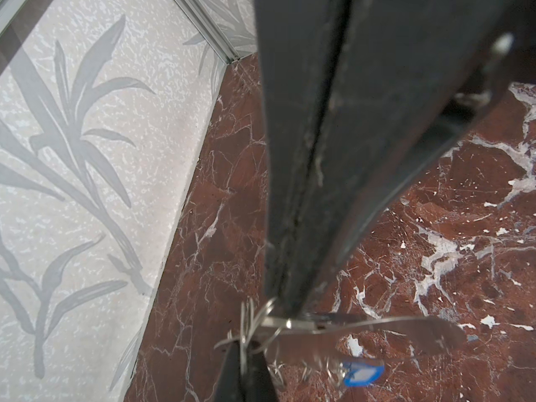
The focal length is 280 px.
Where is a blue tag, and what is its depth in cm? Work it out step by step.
Position in the image: (361, 374)
Endpoints: (346, 374), (381, 374)
Apparent size = 381 − 346 = 35 px
Actual size ≈ 3.4 cm
Distance = focal length × actual size ÷ apparent size = 280 × 3.4 ÷ 35 = 27.2 cm
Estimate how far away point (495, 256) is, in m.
0.272
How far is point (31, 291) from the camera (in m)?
0.422
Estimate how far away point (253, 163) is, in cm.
53.0
